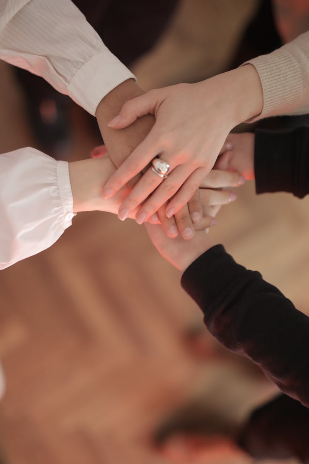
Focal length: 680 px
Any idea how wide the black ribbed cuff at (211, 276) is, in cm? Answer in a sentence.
The estimated width of the black ribbed cuff at (211, 276) is 6.5 centimeters.
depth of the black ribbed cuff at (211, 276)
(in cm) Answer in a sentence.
The picture puts the black ribbed cuff at (211, 276) at a depth of 76.6 centimeters.
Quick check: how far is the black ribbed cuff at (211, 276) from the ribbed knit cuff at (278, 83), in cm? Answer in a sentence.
The distance separating the black ribbed cuff at (211, 276) and the ribbed knit cuff at (278, 83) is roughly 23.2 centimeters.
